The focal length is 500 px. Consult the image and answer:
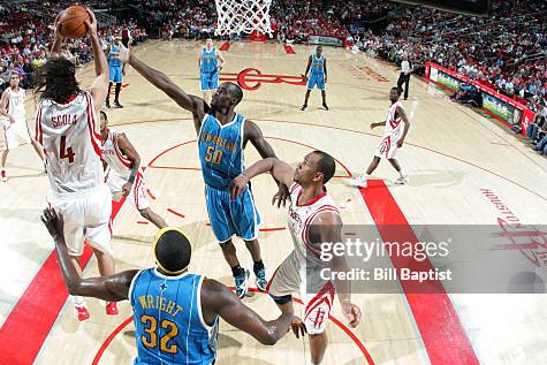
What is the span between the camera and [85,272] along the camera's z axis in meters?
5.41

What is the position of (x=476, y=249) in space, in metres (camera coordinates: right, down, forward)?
(2.49, 0.82, 6.30)

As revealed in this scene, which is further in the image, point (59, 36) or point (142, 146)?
point (142, 146)

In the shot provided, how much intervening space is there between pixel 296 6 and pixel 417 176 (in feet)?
74.3

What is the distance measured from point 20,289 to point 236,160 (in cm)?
265

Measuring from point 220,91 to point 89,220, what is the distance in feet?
5.03

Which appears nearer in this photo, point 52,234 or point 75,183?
point 52,234

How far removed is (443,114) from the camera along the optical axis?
42.6 feet

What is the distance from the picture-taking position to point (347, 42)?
81.9ft

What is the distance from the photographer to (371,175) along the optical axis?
331 inches

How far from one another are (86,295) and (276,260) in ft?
11.0

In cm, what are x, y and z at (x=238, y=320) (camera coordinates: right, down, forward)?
(-17, 67, 241)

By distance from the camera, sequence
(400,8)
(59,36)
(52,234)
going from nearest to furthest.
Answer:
(52,234) < (59,36) < (400,8)

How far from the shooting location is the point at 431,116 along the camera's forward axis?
1262 centimetres

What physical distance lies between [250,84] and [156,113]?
433 centimetres

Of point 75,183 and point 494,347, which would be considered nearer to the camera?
point 75,183

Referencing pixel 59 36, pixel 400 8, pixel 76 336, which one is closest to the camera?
pixel 59 36

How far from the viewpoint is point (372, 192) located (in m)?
7.76

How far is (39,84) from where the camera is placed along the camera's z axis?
3.37 metres

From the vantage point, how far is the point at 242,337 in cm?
448

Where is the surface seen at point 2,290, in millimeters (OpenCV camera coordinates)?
(-2747, 1100, 4910)

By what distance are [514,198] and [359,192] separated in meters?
2.40

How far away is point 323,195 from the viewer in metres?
3.39
